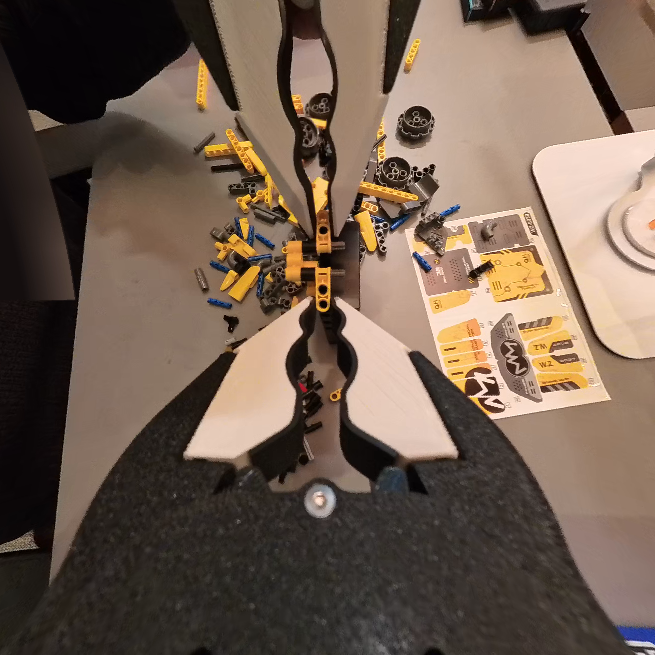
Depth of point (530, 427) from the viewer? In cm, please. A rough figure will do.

Estimated at 23 cm.

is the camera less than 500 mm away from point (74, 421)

Yes.

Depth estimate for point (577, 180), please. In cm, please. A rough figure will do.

Somewhere near 28 cm.

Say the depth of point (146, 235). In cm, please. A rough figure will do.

It's 30 cm away.

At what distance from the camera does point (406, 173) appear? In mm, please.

Somewhere near 283 mm.

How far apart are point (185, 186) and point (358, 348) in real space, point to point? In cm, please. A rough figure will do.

roughly 32 cm

